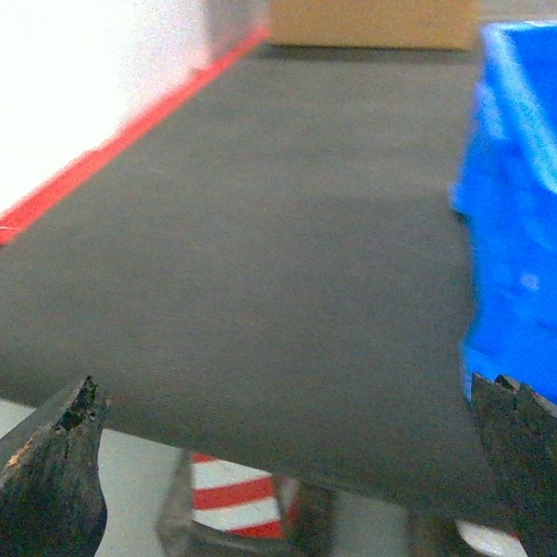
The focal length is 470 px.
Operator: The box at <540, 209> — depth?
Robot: About 0.223 metres
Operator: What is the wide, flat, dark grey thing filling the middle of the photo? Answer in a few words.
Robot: A tabletop
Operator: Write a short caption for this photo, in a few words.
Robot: Gripper near a bright blue object
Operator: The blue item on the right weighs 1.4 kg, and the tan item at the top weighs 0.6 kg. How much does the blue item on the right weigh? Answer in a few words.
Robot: 1.4 kg
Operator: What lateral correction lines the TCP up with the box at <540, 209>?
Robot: Right: 0.128 metres
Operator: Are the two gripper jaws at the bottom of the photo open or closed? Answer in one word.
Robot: Open
